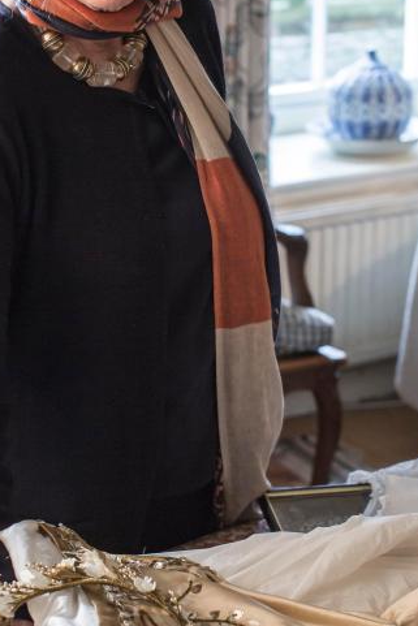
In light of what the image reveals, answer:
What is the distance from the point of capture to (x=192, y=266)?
1.38m

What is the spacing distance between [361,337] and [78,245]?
9.11 ft

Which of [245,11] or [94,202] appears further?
[245,11]

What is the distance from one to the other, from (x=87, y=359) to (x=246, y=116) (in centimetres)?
226

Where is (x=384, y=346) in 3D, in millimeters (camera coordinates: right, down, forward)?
(526, 101, 4030)

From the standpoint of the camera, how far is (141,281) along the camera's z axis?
1.28 meters

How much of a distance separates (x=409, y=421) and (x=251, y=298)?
2.62m

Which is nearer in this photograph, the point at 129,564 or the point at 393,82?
the point at 129,564

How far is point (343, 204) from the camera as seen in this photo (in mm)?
3755

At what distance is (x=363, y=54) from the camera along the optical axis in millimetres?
4142

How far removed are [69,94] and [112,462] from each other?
362 mm

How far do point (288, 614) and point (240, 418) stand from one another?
328 millimetres

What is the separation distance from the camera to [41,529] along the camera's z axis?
1107 millimetres

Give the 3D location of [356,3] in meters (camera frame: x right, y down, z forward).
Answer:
(0.46, -0.96, 4.14)

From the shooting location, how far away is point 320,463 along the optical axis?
10.8 ft

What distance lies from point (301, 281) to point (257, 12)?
70cm

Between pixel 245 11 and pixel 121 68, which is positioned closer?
pixel 121 68

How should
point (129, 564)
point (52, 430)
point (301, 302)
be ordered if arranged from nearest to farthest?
point (129, 564) → point (52, 430) → point (301, 302)

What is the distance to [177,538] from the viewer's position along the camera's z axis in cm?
143

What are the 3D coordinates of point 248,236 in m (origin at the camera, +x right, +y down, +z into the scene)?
(0.04, -0.08, 1.39)

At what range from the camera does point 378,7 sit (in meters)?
4.20

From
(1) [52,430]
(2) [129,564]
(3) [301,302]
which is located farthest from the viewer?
(3) [301,302]

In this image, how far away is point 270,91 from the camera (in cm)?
392
